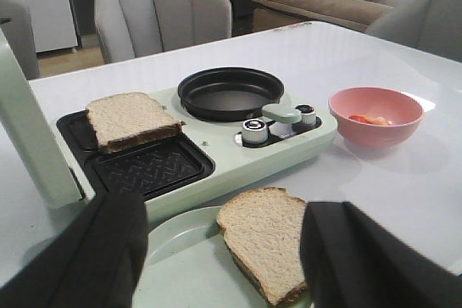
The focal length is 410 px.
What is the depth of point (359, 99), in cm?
67.3
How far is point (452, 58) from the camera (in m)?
1.08
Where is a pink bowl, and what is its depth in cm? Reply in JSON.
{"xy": [398, 108], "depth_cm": 64.6}
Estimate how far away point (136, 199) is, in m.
0.11
